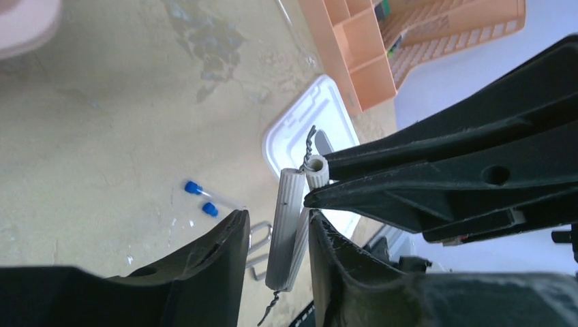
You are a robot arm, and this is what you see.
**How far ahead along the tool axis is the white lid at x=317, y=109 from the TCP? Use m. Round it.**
0.32

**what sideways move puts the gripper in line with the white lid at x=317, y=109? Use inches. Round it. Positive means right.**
+2

